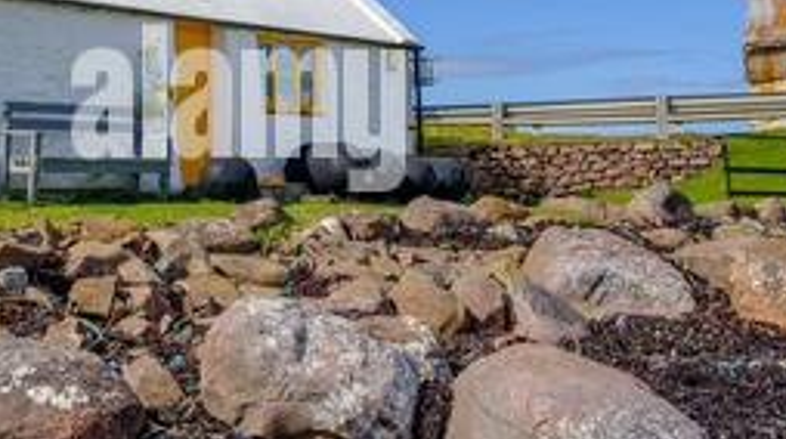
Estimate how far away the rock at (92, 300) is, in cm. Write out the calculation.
Opposite edges: (67, 297), (116, 297)
Real size ≈ 27.0 cm
Size in the image = 116 - 67 = 49 px
Focal length ≈ 1290 px
Depth = focal length × real size / size in the image = 1290 × 27.0 / 49 = 710.8 cm
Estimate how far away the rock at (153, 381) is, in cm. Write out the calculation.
Opposite edges: (134, 353), (175, 409)
Real size ≈ 31.4 cm
Size in the image = √((175 - 134)² + (409 - 353)²) = 69 px
Depth = focal length × real size / size in the image = 1290 × 31.4 / 69 = 587.0 cm
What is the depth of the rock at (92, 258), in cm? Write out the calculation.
Opposite edges: (64, 263), (128, 251)
Real size ≈ 38.5 cm
Size in the image = √((128 - 64)² + (263 - 251)²) = 65 px
Depth = focal length × real size / size in the image = 1290 × 38.5 / 65 = 764.1 cm
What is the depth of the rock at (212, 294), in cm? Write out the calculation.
Opposite edges: (181, 293), (238, 293)
Real size ≈ 31.9 cm
Size in the image = 238 - 181 = 57 px
Depth = focal length × real size / size in the image = 1290 × 31.9 / 57 = 721.9 cm
